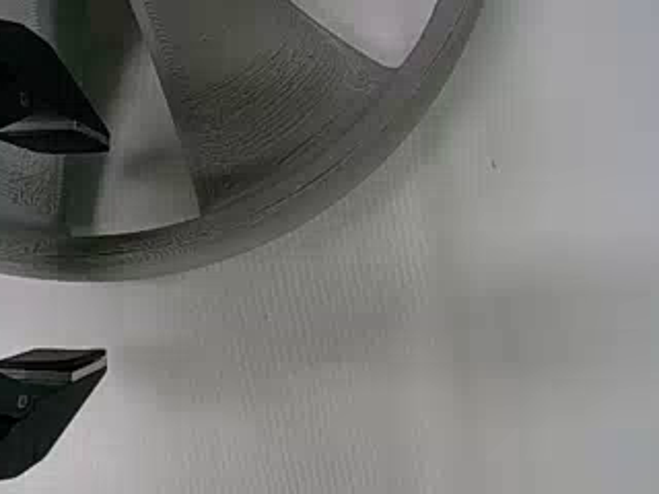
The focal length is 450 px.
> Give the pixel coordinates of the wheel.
(x=272, y=114)
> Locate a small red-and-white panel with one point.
Not visible
